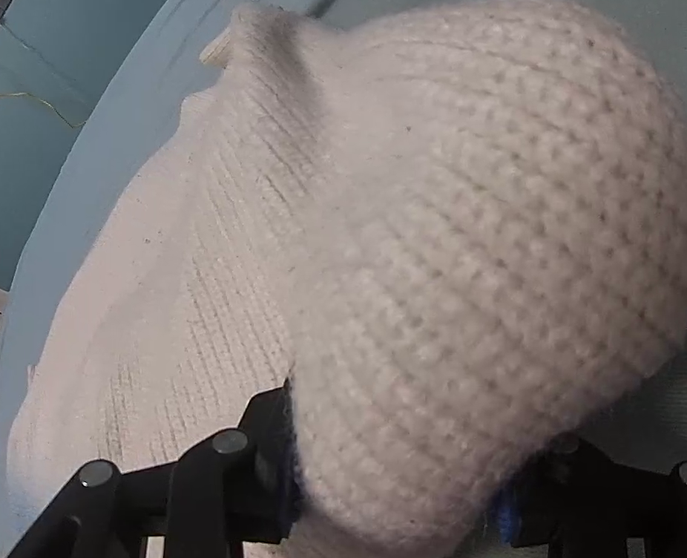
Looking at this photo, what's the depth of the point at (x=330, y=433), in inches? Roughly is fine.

3 inches

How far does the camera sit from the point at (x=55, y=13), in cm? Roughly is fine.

118 centimeters

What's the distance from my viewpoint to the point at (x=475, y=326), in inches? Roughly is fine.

3 inches

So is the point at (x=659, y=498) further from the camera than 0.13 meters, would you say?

no

